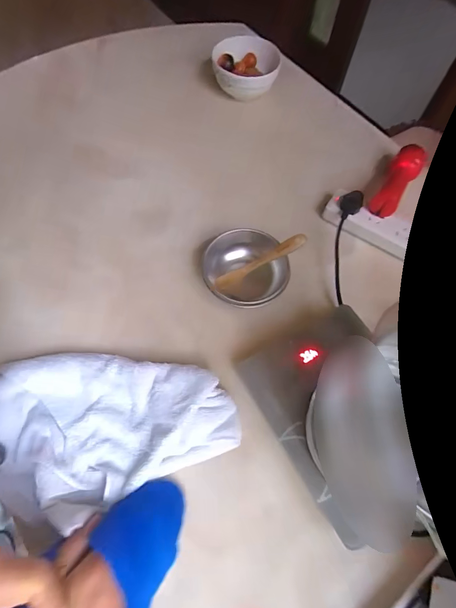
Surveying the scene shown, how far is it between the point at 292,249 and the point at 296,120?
1.089 feet

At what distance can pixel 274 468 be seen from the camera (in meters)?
0.416

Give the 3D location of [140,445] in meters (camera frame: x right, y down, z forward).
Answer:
(-0.102, 0.164, 0.409)

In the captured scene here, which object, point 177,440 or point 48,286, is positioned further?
point 48,286

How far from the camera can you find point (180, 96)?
2.555 feet

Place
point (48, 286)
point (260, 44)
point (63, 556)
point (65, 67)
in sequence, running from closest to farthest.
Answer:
1. point (63, 556)
2. point (48, 286)
3. point (260, 44)
4. point (65, 67)

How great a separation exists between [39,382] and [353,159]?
623 millimetres

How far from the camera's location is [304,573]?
14.83 inches

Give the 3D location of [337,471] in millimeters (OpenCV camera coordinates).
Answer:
(121, 185, 388)

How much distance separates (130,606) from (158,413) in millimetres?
175

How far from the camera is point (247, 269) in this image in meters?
0.515

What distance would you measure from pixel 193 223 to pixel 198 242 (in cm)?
3.7

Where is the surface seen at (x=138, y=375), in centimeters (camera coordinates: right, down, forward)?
(-11.0, 8.7, 42.9)

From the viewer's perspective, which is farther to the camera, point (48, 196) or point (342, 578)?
point (48, 196)

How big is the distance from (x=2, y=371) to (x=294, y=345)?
14.53 inches

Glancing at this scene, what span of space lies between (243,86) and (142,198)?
300mm

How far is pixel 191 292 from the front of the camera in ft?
1.645

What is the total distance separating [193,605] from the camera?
370 mm

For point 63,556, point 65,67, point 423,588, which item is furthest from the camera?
point 65,67

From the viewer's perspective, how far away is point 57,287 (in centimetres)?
51.2

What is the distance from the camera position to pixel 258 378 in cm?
44.5

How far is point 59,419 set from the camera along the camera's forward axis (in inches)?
16.64

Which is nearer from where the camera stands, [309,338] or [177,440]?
[177,440]
